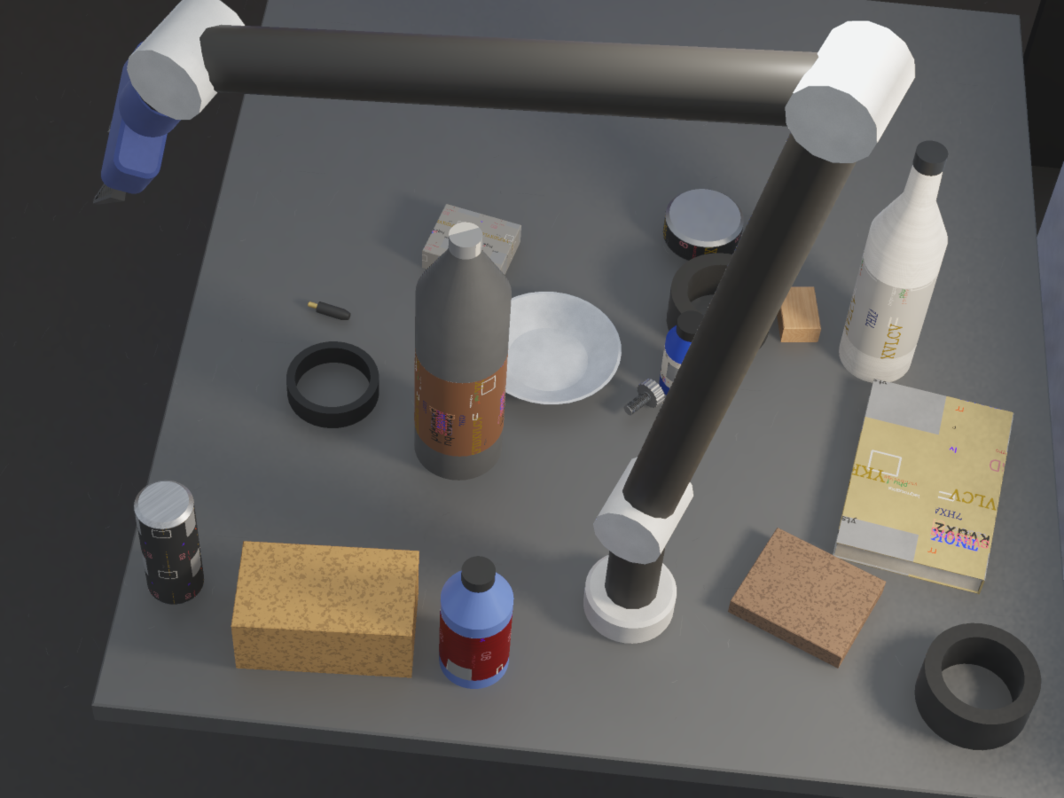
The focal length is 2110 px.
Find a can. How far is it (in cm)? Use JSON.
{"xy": [702, 223], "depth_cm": 226.2}
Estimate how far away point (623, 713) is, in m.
1.931
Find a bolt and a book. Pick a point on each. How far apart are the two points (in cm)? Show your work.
Bolt: at (645, 396), depth ≈ 213.4 cm
Book: at (925, 486), depth ≈ 207.4 cm
Offset across the image ≈ 28.5 cm
Depth offset = 213.4 - 207.4 = 6.0 cm
Straight-line distance = sqrt(offset across the image^2 + depth offset^2) = sqrt(28.5^2 + 6.0^2) = 29.1 cm
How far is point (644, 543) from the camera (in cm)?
184.7
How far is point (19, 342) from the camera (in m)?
3.211
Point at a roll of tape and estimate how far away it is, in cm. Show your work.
Location: (988, 655)
Opposite edges: (949, 741), (1004, 631)
Apparent span = sqrt((1004 - 949)^2 + (741 - 631)^2) = 123 px
Physical span ≈ 11.5 cm
Depth = focal length * physical span / apparent span = 2110 * 11.5 / 123 = 197.3 cm
